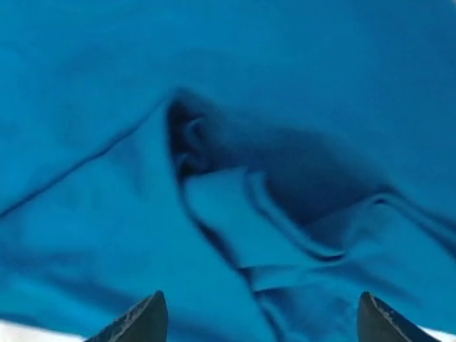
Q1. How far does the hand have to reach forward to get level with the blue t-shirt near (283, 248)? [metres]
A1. 0.044

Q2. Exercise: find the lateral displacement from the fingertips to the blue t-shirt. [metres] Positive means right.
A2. 0.009

